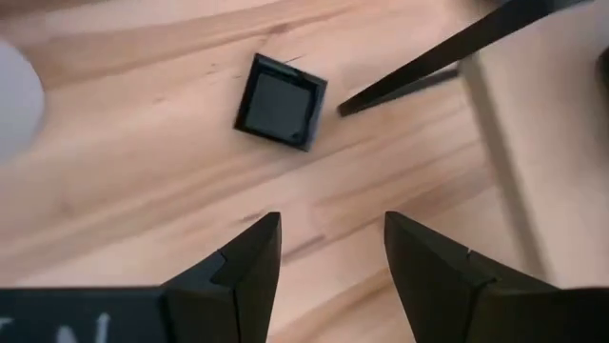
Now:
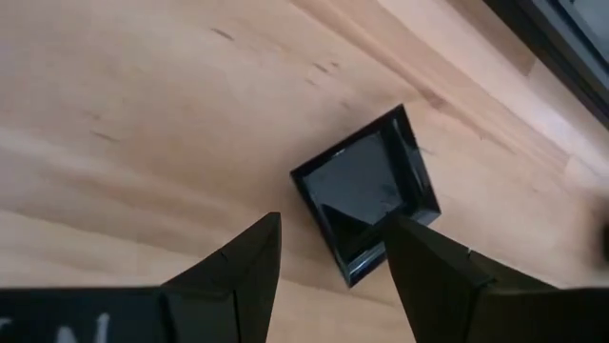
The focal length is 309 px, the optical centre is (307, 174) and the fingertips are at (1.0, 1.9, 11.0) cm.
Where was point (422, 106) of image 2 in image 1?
[275, 38]
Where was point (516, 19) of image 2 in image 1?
out of view
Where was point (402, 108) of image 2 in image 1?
[257, 54]
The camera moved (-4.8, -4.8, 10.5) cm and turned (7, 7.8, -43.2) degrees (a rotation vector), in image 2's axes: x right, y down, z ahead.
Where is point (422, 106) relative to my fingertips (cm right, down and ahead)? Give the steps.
Same point in image 1: (275, 38)
Lens distortion: small
Without the rotation = (275, 38) rotated by (-7, -7.8, 43.2) degrees = (323, 77)
Parallax in x = 323 - 422 = -99 px
Pixels from centre = 323 - 307 = 16 px
Depth = (focal length * move right - pixels from centre * move ahead) / parallax = (309 * (-4.8) - 16 * 10.5) / (-99) = (-1483.2 - 168) / (-99) = -1651.2 / (-99) = 16.7 cm
Right of the camera = (x - centre x) * depth / focal length = (422 - 307) * 16.7 / 309 = 6.2 cm
Down from the camera = (y - centre y) * depth / focal length = (106 - 174) * 16.7 / 309 = -3.7 cm
From the fingertips = (right, down, depth) - fingertips = (6.2, -3.7, 16.7) - (1.0, 1.9, 11.0) = (5.2, -5.6, 5.7) cm
Is that point where the fingertips would close? no
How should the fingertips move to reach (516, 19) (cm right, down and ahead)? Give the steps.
Same point in image 1: out of view, so can't triangulate
Depth ≈ 17.8 cm
Right of the camera ≈ 12.2 cm
Down from the camera ≈ -9.0 cm
From the fingertips = (right, down, depth) - fingertips = (12.2, -9.0, 17.8) - (1.0, 1.9, 11.0) = (11.2, -10.9, 6.8) cm
Is that point where the fingertips would close? no
